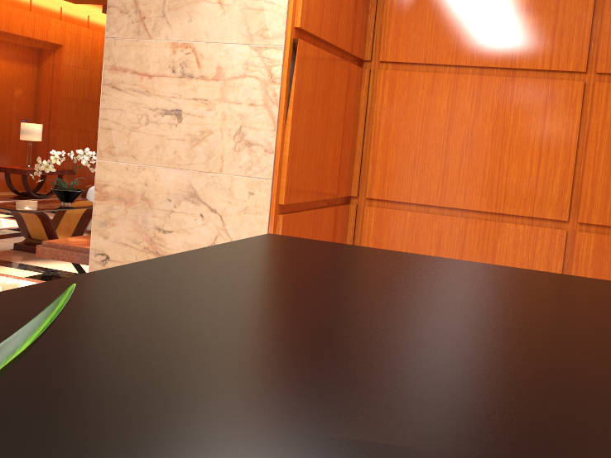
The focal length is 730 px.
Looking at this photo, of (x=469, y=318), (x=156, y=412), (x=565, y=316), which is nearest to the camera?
(x=156, y=412)

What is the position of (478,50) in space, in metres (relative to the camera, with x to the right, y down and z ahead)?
(0.96, -0.99, 4.02)

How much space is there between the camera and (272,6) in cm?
323

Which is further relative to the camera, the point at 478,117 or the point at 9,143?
the point at 9,143

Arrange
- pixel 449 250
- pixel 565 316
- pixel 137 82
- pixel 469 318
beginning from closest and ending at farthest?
1. pixel 469 318
2. pixel 565 316
3. pixel 137 82
4. pixel 449 250

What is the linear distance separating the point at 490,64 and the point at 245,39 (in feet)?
4.85

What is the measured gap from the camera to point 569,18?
151 inches

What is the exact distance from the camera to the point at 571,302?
1.27 m

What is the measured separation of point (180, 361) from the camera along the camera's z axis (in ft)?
2.47

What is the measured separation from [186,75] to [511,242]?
1973 mm

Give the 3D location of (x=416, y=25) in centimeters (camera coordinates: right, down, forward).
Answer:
(63, -116, 413)

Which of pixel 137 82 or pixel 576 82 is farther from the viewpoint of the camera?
pixel 576 82

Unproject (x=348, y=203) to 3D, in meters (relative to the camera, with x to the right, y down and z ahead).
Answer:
(0.25, -0.15, 4.37)

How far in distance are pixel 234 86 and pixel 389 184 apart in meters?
1.29

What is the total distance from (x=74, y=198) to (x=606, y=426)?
767 cm

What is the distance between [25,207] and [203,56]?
4.49 m

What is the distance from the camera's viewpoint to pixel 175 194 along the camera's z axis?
11.4 ft

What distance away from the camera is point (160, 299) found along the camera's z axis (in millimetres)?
1015

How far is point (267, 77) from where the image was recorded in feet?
10.7

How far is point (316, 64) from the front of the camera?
3.51 meters

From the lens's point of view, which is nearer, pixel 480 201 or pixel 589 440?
pixel 589 440

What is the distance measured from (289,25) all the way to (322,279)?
2.19 meters

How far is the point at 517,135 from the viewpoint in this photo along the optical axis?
13.1 feet
